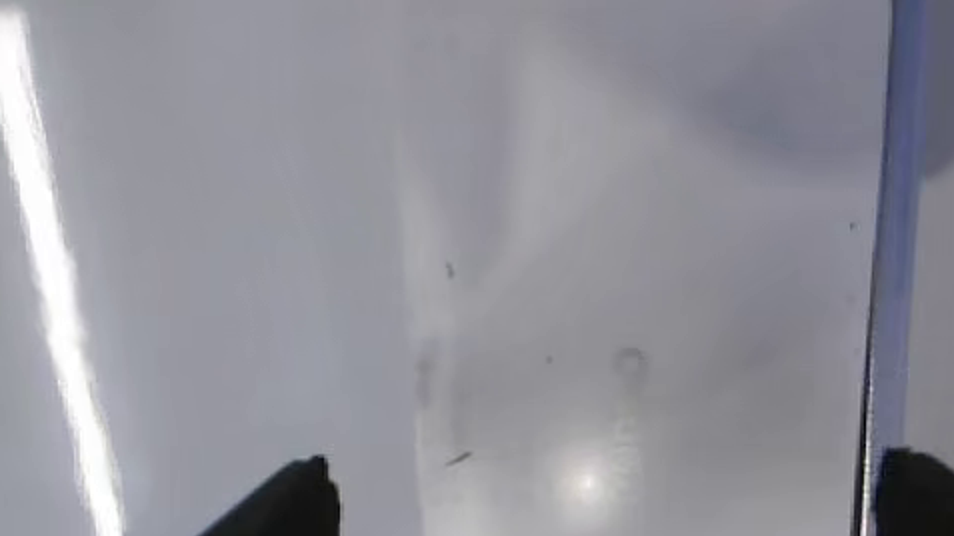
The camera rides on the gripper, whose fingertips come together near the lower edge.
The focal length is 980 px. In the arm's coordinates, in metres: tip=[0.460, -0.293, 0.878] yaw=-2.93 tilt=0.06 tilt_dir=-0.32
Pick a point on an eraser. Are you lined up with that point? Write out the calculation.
Eraser: at (639, 307)
Where the gripper would land: (607, 418)
Gap right in the image ≈ 0.005 m
Gap up in the image ≈ 0.016 m
Image right, in the arm's axes = (cos(yaw), sin(yaw)) = (cos(-2.93), sin(-2.93)) = (-0.978, -0.210)
Image up, in the arm's axes = (-sin(yaw), cos(yaw)) = (0.210, -0.978)
Move = gap right × image right + gap up × image up = 0.005 × (-0.978, -0.210) + 0.016 × (0.210, -0.978) = (-0.002, -0.017) m
Target = tip + move = (0.460, -0.293) + (-0.002, -0.017) = (0.458, -0.310) m
Distance to move = √((-0.002)² + (-0.017)²) = 0.017 m
Lined up (within 0.02 m)? 0.017 < 0.02, so yes
